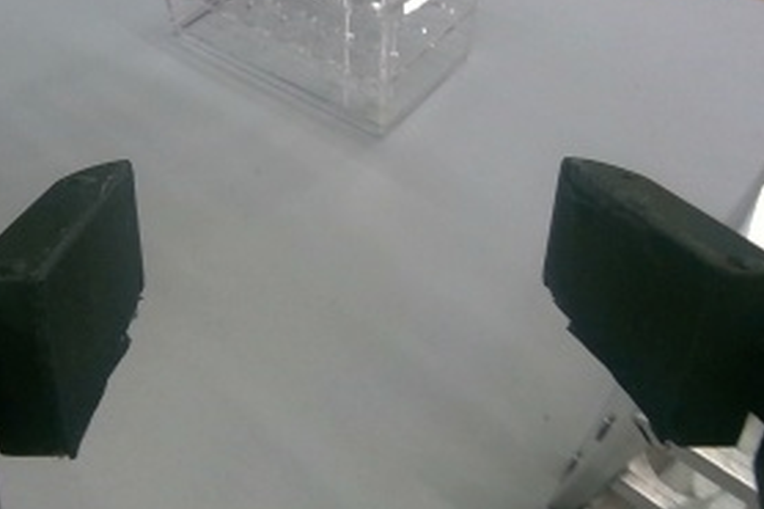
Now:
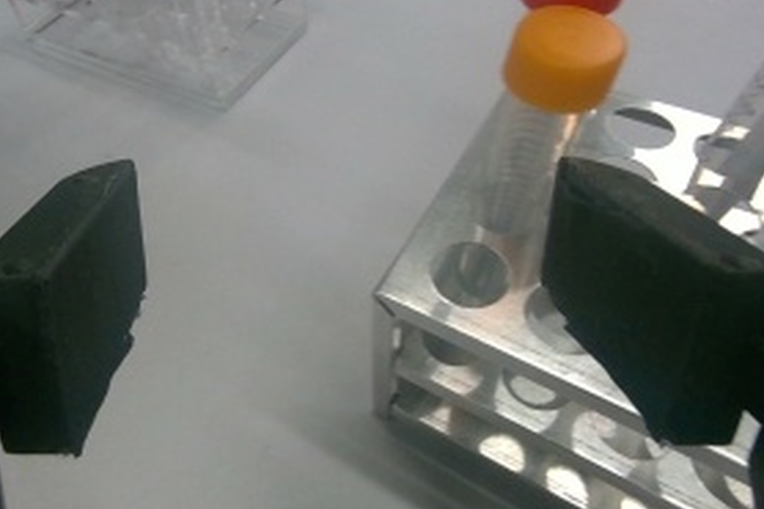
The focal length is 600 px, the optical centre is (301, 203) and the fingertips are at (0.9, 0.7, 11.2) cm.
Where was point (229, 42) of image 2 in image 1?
[398, 69]
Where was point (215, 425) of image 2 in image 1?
[375, 490]
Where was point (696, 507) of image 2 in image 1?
out of view
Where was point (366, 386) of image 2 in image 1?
[541, 479]
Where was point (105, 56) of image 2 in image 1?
[256, 63]
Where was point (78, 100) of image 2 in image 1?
[224, 106]
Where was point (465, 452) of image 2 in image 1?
out of view
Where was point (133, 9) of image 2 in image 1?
[297, 21]
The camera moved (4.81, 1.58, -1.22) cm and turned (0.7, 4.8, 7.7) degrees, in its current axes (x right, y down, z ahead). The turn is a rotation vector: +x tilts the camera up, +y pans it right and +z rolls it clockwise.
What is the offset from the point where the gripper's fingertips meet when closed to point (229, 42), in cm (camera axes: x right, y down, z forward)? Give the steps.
In image 1: (398, 69)
Lens distortion: small
Corrected for the turn = (398, 69) rotated by (-0.7, -4.8, -7.7) degrees = (329, 69)
Parallax in x = 329 - 229 = 100 px
Pixels from centre = 329 - 301 = 28 px
Depth = (focal length * move right - pixels from centre * move ahead) / parallax = (600 * 4.81 - 28 * (-1.22)) / 100 = (2886 - (-34.16)) / 100 = 2920.16 / 100 = 29.2 cm
Right of the camera = (x - centre x) * depth / focal length = (229 - 301) * 29.2 / 600 = -3.5 cm
Down from the camera = (y - centre y) * depth / focal length = (42 - 203) * 29.2 / 600 = -7.8 cm
From the fingertips = (right, down, depth) - fingertips = (-3.5, -7.8, 29.2) - (0.9, 0.7, 11.2) = (-4.4, -8.5, 18.0) cm
Is that point where the fingertips would close? no
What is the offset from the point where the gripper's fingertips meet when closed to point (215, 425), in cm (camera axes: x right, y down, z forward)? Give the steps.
In image 1: (375, 490)
Lens distortion: small
Corrected for the turn = (375, 490) rotated by (-0.7, -4.8, -7.7) degrees = (363, 487)
Parallax in x = 363 - 215 = 148 px
Pixels from centre = 363 - 301 = 62 px
Depth = (focal length * move right - pixels from centre * move ahead) / parallax = (600 * 4.81 - 62 * (-1.22)) / 148 = (2886 - (-75.64)) / 148 = 2961.64 / 148 = 20.0 cm
Right of the camera = (x - centre x) * depth / focal length = (215 - 301) * 20.0 / 600 = -2.9 cm
Down from the camera = (y - centre y) * depth / focal length = (425 - 203) * 20.0 / 600 = 7.4 cm
From the fingertips = (right, down, depth) - fingertips = (-2.9, 7.4, 20.0) - (0.9, 0.7, 11.2) = (-3.8, 6.7, 8.8) cm
Is that point where the fingertips would close? no
